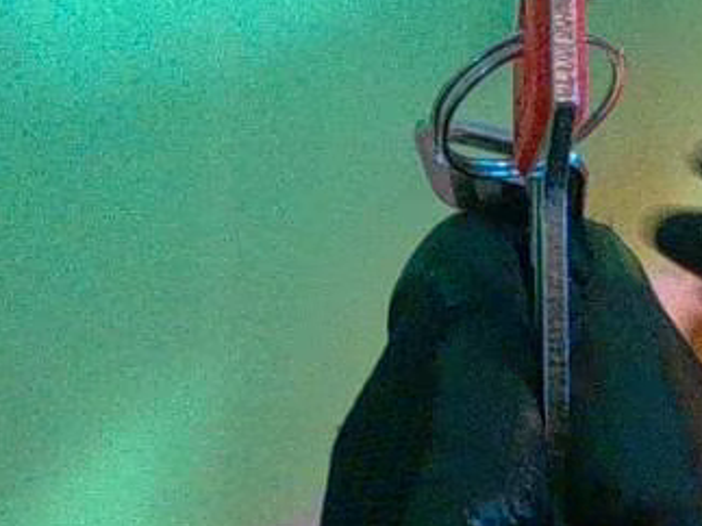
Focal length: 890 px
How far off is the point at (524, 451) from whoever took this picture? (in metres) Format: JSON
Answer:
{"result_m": 0.06}
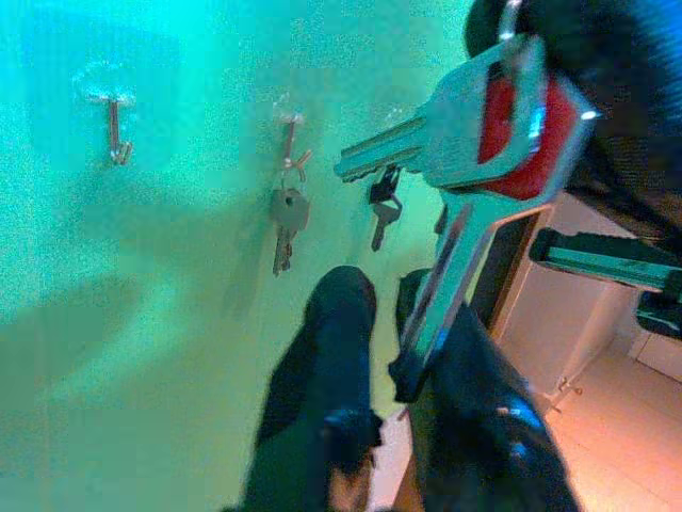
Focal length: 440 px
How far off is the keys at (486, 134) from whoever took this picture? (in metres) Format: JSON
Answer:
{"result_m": 0.07}
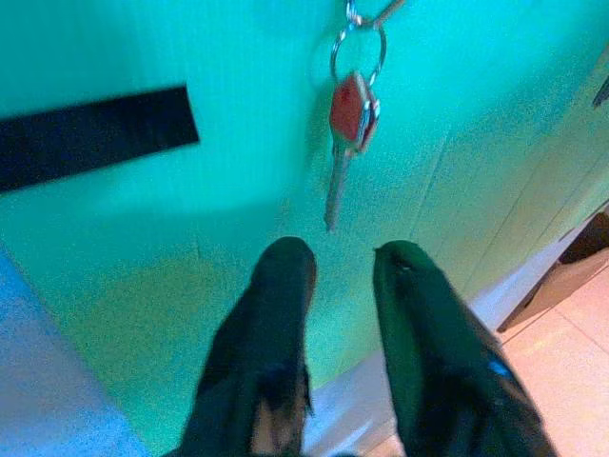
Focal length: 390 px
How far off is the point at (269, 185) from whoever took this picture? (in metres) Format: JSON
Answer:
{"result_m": 0.11}
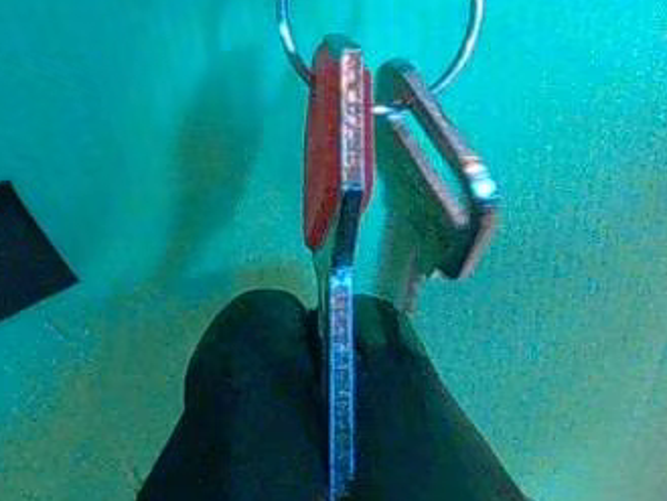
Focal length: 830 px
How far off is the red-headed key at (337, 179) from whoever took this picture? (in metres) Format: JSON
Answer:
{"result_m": 0.08}
